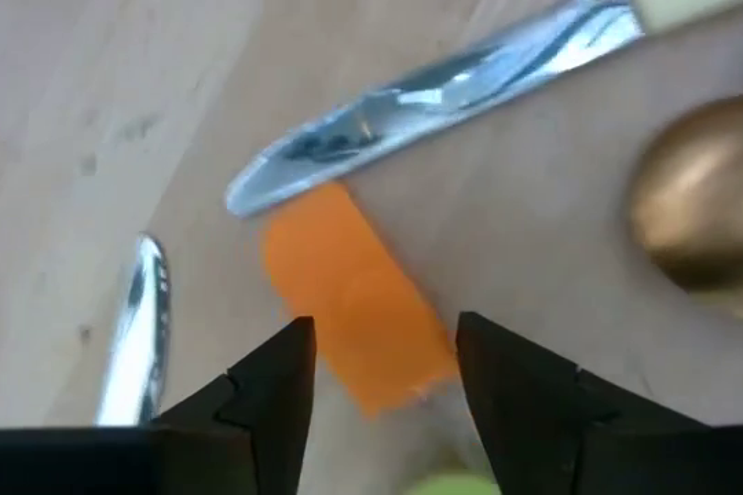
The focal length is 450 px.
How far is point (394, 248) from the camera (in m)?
0.118
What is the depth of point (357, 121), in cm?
11.5
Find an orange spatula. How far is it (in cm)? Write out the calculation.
Pixel: (358, 310)
Edge pixels: (289, 203), (420, 393)
Apparent size = sqrt((420 - 289)**2 + (393 - 203)**2) = 231 px
True size ~ 6.1 cm
Depth = focal length * true size / apparent size = 450 * 6.1 / 231 = 11.9 cm
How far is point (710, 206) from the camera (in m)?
0.104
